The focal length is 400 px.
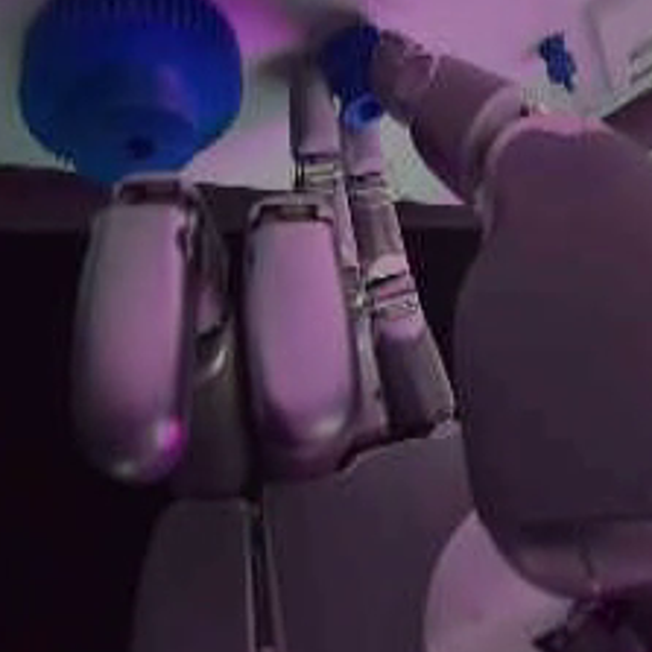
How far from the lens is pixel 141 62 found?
3.27 inches

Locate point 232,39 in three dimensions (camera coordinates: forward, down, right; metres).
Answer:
(0.096, -0.058, -0.029)

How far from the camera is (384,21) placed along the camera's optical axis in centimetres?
10.8

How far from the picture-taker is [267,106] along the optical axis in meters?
0.137

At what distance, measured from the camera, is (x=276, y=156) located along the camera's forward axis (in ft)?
0.562

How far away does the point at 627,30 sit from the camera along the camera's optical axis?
0.390 ft

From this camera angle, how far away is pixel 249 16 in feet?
0.315

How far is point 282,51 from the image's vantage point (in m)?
0.112

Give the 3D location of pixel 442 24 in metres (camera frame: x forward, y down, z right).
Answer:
(0.111, -0.080, 0.035)

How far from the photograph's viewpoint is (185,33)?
0.083 m

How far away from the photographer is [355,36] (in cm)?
10.9
